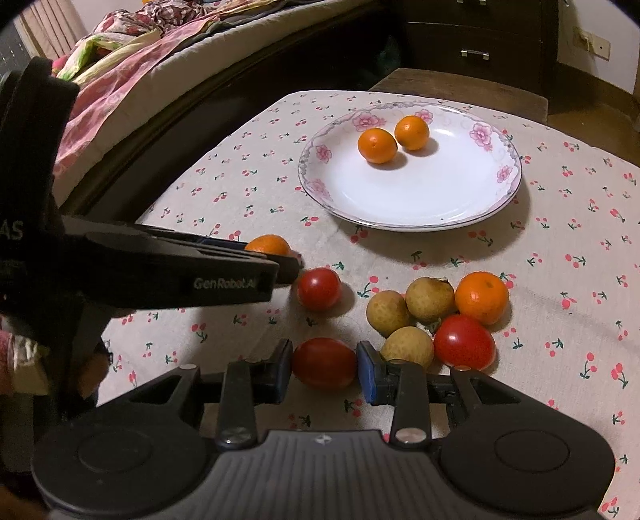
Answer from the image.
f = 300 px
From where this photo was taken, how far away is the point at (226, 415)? Around 6.4cm.
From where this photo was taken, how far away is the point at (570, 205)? Around 18.8cm.
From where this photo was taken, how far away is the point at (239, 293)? Around 12.1cm.
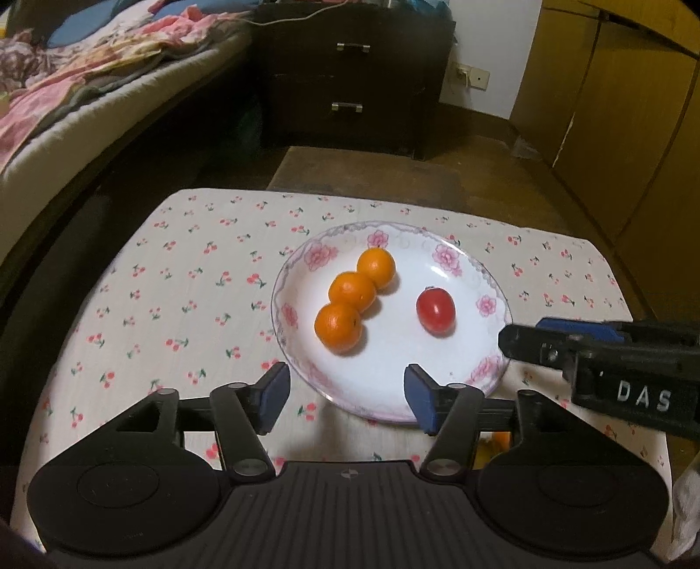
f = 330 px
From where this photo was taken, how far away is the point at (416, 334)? Around 25.8cm.
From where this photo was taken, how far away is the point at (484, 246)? Around 34.1cm.
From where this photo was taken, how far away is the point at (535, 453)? Around 5.8cm.
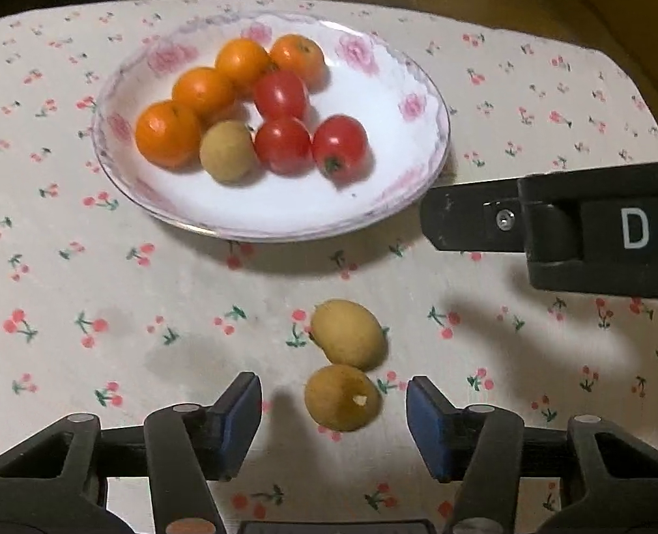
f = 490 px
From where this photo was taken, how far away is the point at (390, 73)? Around 28.0cm.
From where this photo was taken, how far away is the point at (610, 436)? Around 8.2cm.
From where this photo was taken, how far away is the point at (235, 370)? Around 19.8cm.
